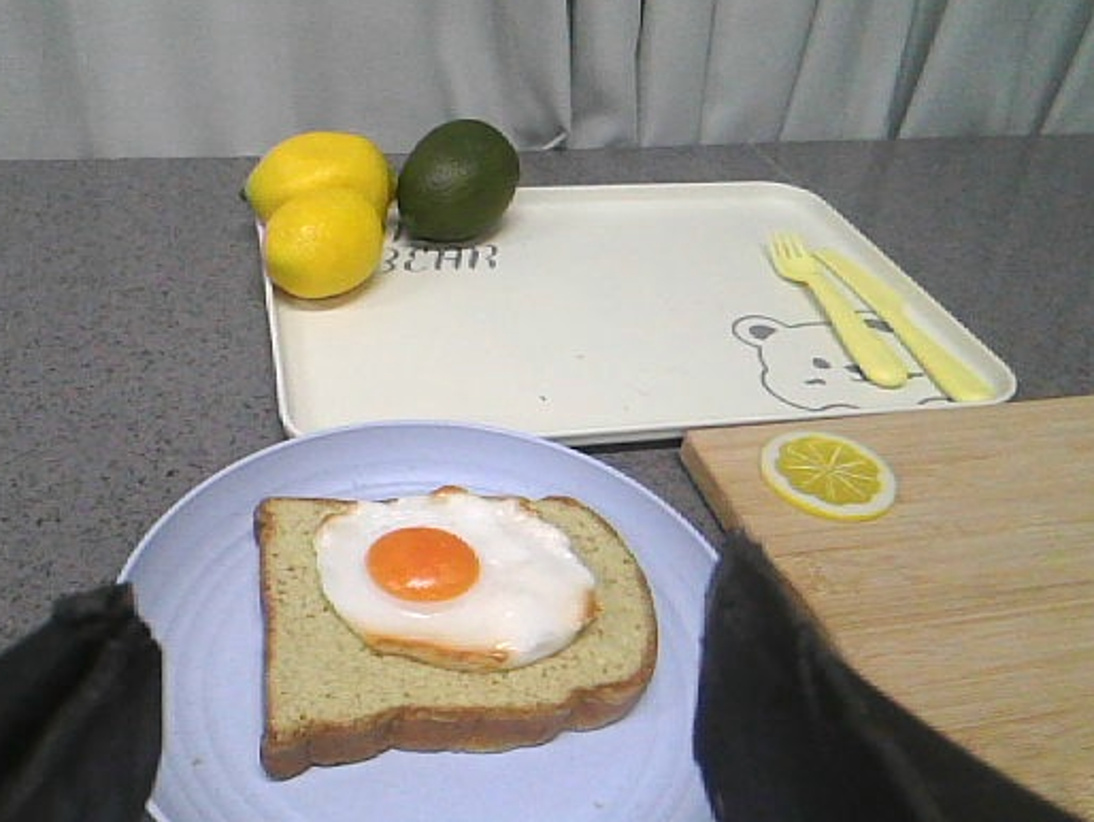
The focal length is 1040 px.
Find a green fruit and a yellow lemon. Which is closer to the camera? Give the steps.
Green fruit: pixel (458, 177), depth ≈ 60.6 cm
Yellow lemon: pixel (326, 237), depth ≈ 55.0 cm
Comparison: 55.0 < 60.6
Answer: yellow lemon
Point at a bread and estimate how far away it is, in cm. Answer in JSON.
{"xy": [345, 703], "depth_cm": 33.7}
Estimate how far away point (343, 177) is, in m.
0.586
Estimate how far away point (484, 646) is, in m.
0.350
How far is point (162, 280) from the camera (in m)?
0.590
